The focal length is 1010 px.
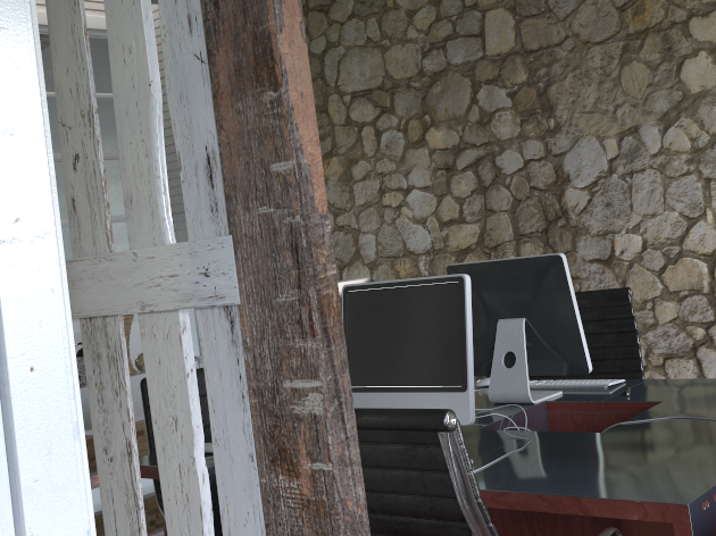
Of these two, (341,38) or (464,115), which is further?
(341,38)

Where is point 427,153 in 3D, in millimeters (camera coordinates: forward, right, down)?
(5045, 353, -576)

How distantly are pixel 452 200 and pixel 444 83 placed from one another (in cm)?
58

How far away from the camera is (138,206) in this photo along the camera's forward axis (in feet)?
6.29

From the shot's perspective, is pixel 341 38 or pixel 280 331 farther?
pixel 341 38

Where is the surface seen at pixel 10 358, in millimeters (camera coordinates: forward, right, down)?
(1534, -510, 130)

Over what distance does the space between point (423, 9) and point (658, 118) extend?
54.7 inches

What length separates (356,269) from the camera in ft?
17.9

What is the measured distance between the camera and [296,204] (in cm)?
163

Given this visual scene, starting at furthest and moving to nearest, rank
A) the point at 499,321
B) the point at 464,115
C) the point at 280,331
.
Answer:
the point at 464,115, the point at 499,321, the point at 280,331

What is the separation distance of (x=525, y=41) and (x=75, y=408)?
136 inches

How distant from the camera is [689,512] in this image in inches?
81.6

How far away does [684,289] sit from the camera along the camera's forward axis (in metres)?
4.23

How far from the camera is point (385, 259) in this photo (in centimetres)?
532

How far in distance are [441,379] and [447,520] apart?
904 mm

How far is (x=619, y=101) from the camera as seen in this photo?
4311mm

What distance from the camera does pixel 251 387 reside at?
1745 mm

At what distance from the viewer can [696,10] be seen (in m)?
4.03

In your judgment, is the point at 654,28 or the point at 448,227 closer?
the point at 654,28

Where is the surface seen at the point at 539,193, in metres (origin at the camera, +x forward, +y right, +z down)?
(4.65, 0.85, -0.35)

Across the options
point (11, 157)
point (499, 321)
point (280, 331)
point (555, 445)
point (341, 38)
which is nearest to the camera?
point (11, 157)

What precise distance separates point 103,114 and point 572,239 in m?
2.46

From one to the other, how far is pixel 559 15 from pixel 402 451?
9.78ft
